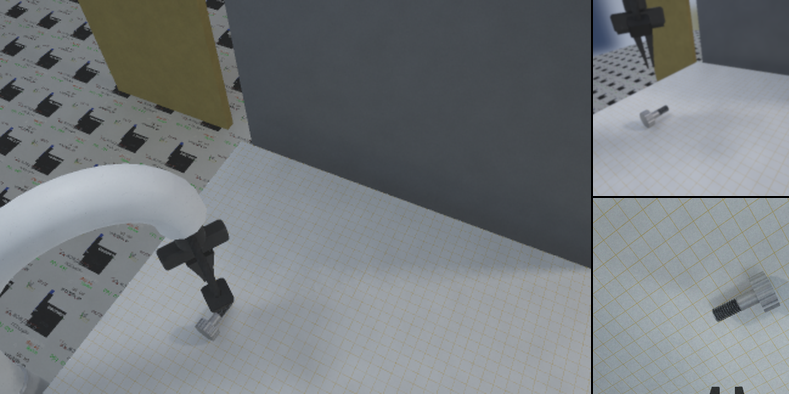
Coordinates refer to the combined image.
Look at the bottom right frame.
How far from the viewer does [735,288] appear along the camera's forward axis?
256 millimetres

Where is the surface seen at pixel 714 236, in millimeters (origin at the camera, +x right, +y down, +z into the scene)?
(31, -75, 242)

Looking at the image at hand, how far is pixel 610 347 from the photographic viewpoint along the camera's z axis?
32.3 centimetres

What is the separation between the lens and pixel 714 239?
243 millimetres

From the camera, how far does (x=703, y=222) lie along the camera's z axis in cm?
24.0

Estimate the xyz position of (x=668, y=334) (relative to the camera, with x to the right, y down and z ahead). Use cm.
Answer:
(-3.1, 5.8, 29.8)

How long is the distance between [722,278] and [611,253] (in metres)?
0.145

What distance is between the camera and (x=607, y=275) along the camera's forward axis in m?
0.287

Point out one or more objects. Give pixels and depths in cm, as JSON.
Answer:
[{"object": "bolt", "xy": [749, 298], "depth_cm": 22.3}]

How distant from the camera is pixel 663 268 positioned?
268 millimetres

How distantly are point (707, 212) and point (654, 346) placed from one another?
20.6cm

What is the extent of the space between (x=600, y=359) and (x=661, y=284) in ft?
0.528

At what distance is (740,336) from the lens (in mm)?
277

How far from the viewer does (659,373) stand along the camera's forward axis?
0.323 m
